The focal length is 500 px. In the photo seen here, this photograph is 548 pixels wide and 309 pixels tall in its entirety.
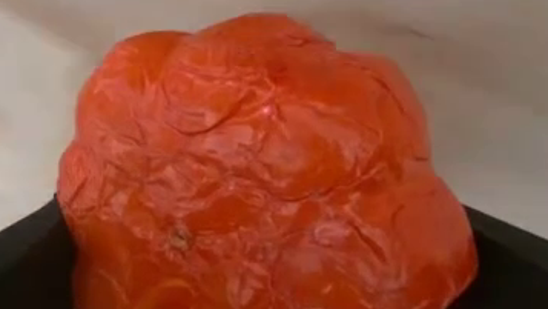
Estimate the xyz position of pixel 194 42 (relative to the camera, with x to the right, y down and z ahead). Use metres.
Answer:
(-0.014, -0.019, 0.082)

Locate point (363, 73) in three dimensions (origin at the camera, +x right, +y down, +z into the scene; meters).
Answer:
(0.014, -0.013, 0.081)

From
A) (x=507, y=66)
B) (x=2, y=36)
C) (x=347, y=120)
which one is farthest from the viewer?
(x=2, y=36)

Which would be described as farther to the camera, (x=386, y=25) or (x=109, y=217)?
(x=386, y=25)

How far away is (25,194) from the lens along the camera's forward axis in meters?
0.210

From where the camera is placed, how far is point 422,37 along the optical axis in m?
0.127

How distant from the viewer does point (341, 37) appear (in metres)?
0.134

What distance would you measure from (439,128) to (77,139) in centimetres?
9.0

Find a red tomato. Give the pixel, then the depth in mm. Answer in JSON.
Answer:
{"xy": [258, 206], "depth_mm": 77}

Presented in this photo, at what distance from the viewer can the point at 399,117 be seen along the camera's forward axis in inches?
3.16

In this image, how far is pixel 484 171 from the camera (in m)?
0.132

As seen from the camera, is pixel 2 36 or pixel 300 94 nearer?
pixel 300 94

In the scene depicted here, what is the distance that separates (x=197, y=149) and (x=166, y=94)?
0.011 metres

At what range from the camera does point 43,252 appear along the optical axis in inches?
3.03

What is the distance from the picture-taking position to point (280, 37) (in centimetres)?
8.6

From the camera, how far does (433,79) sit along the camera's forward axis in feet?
0.423

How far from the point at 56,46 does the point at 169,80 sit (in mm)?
116

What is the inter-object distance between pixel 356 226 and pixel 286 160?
0.046ft
